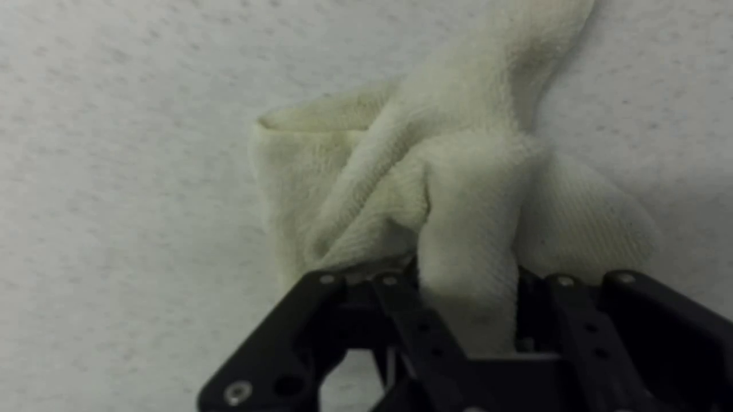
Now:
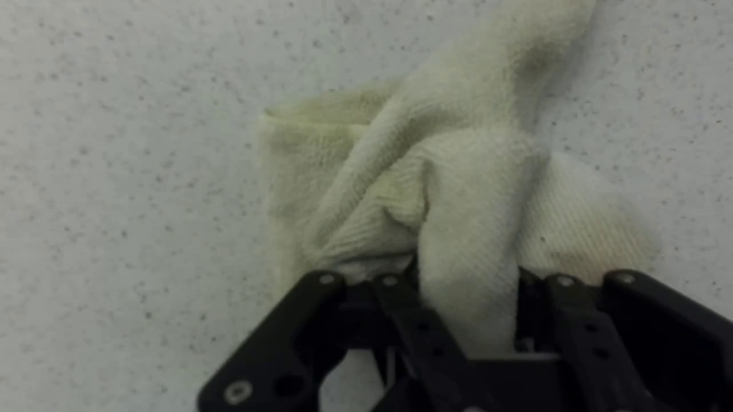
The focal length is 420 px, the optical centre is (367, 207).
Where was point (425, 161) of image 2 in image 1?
moved
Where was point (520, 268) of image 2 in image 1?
moved
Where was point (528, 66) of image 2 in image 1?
moved
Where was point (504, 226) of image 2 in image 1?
moved
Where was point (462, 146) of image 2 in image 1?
moved
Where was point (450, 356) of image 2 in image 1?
on the gripper
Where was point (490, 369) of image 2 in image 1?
on the gripper
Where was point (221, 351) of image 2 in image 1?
hidden
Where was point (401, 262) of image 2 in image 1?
moved
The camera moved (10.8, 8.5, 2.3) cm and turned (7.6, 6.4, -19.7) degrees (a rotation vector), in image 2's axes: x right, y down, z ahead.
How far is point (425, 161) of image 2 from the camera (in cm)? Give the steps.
In image 1: it moved, so can't triangulate
Depth by eye ≈ 13.2 cm
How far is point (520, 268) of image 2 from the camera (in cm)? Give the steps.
In image 1: it moved, so can't triangulate
Depth by eye ≈ 14.1 cm
